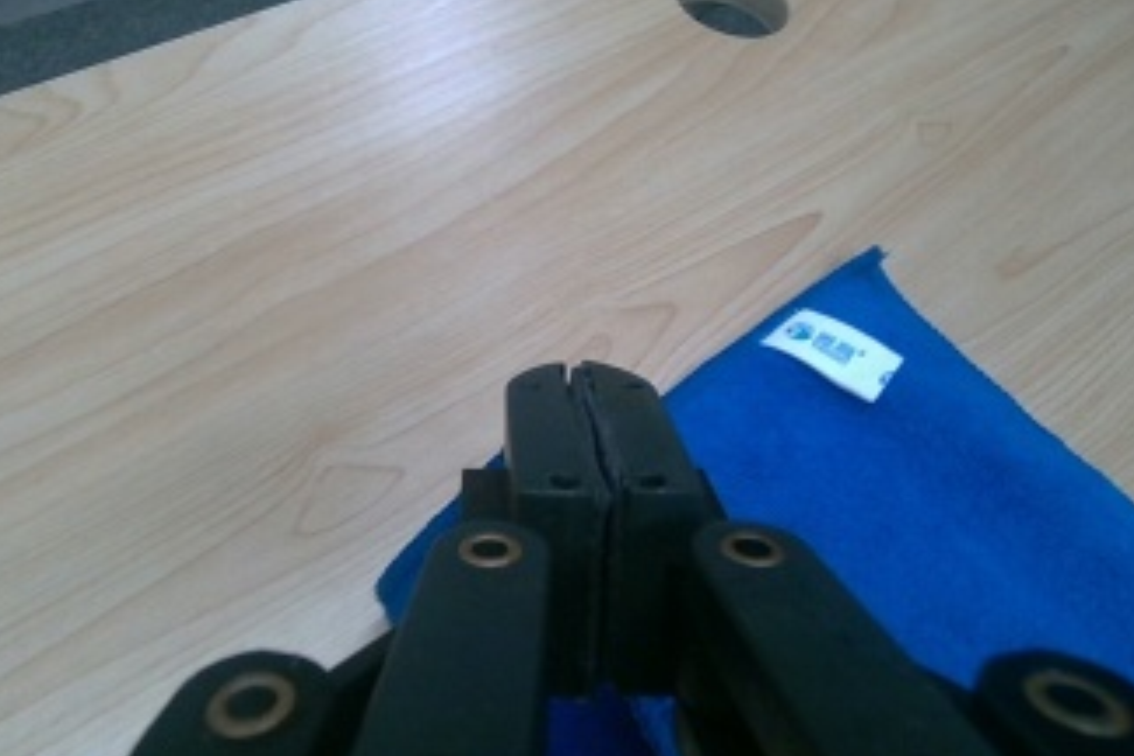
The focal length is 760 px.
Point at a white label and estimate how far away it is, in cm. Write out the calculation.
Pixel: (855, 362)
Endpoints: (786, 323), (887, 379)
Size in pixels = sqrt((887 - 786)^2 + (379 - 323)^2) = 115 px
Physical size: about 3.3 cm
Depth = focal length * physical size / size in pixels = 760 * 3.3 / 115 = 21.8 cm
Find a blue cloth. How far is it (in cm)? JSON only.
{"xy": [985, 540], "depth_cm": 20.4}
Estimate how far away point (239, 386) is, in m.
0.207
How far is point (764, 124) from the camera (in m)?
0.283
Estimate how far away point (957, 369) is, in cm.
23.1
